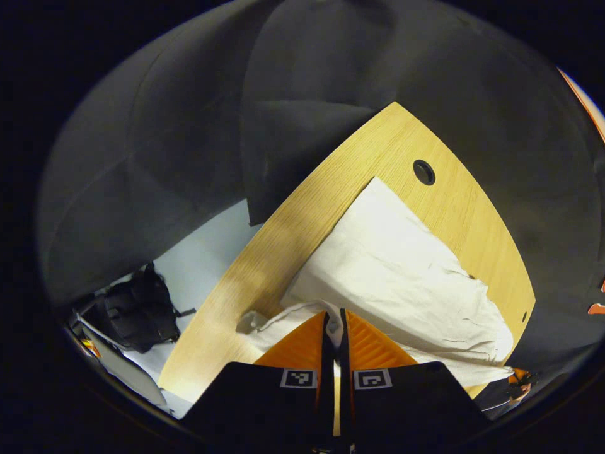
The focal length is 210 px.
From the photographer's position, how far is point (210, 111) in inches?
10.33

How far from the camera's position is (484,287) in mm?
283

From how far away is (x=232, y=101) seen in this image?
266 millimetres

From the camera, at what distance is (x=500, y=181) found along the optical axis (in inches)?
11.17

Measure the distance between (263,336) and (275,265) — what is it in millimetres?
92

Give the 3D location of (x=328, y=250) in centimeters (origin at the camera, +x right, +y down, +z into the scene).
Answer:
(3.1, 3.2, 23.9)

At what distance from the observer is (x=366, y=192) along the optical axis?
0.270m

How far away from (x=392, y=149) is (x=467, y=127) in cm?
19.2

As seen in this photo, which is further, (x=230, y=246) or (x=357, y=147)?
(x=230, y=246)

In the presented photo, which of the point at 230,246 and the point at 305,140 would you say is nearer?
the point at 305,140

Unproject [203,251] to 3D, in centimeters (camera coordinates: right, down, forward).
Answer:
(-43.6, 11.5, 80.4)

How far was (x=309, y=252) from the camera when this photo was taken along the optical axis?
23.9cm

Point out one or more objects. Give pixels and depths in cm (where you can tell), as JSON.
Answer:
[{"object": "wooden table", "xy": [311, 214], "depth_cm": 24.9}, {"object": "black bag", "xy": [137, 309]}]

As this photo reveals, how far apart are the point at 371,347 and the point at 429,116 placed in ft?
1.597

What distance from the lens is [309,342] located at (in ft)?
0.309

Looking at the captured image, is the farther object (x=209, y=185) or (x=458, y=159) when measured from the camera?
(x=209, y=185)

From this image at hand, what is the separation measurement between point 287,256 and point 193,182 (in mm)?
377

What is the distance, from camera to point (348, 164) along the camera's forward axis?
279 mm
